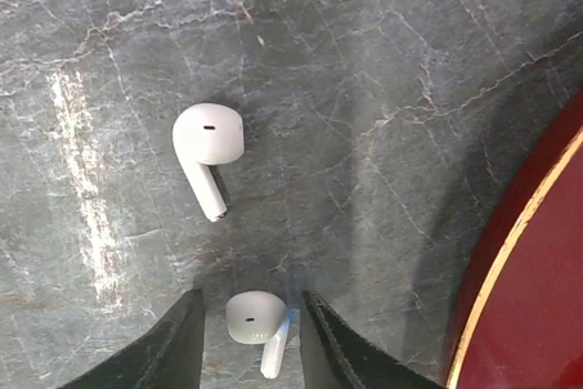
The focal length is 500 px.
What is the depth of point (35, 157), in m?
0.136
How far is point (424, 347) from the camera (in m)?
0.159
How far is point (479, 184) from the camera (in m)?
0.139
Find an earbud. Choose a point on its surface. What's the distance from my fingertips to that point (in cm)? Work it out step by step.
Where the fingertips would meet: at (252, 303), depth ≈ 14.9 cm
Earbud: at (207, 132), depth ≈ 12.2 cm
Ahead = object depth - fingertip depth = 12.2 - 14.9 = -2.7 cm
Right of the fingertips ≈ -1.0 cm
Down from the fingertips ≈ -4.5 cm
Straight-line distance = √(ahead² + right² + down²) = √((-2.7)² + (-1.0)² + (-4.5)²) = 5.3 cm
